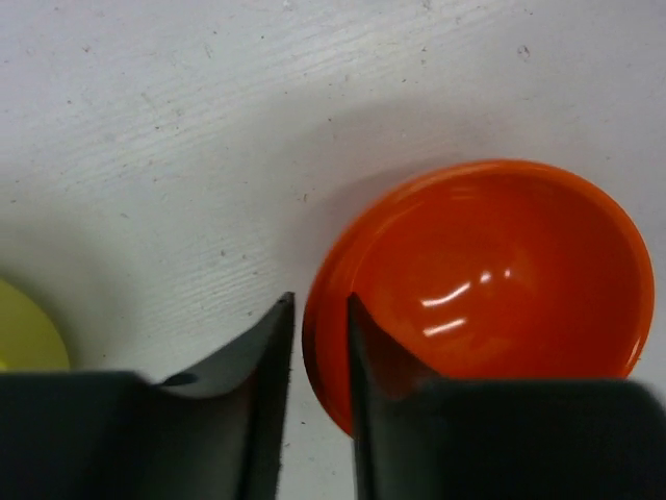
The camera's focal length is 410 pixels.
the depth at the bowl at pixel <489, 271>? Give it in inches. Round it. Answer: Around 6 in.
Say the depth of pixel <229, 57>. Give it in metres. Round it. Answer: 0.15 m, roughly.
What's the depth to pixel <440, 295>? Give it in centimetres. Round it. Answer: It's roughly 16 cm from the lens.
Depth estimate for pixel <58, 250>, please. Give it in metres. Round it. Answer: 0.17 m, roughly.
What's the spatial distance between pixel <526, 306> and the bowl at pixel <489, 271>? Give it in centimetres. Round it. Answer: Approximately 2 cm.
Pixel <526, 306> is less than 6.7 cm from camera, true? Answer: No
